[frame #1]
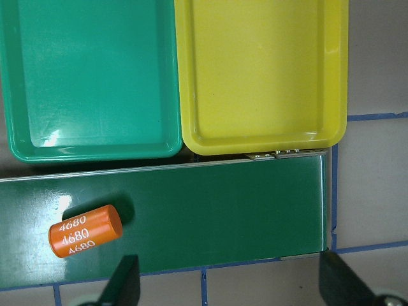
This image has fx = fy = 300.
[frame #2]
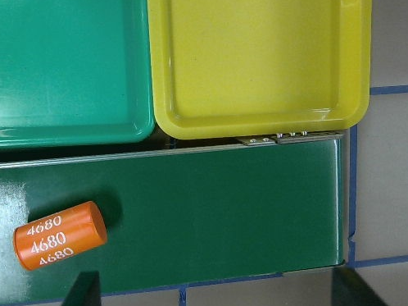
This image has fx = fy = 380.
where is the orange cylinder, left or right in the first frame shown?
left
